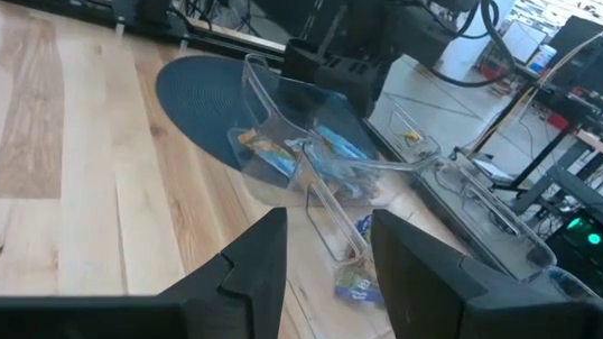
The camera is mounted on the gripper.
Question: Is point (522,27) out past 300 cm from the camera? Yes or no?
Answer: Yes

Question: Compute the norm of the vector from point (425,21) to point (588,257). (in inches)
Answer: Around 114.6 in

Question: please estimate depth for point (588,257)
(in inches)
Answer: Around 98.4 in

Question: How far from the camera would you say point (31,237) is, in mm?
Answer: Around 262 mm

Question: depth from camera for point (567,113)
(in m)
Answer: Around 2.830 m

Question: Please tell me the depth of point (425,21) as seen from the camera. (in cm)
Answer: Around 35.9 cm

